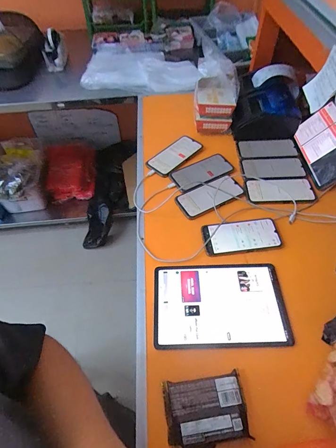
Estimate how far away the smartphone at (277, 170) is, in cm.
74.2
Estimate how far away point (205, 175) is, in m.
0.737
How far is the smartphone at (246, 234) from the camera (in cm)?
61.7
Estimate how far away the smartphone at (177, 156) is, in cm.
77.8
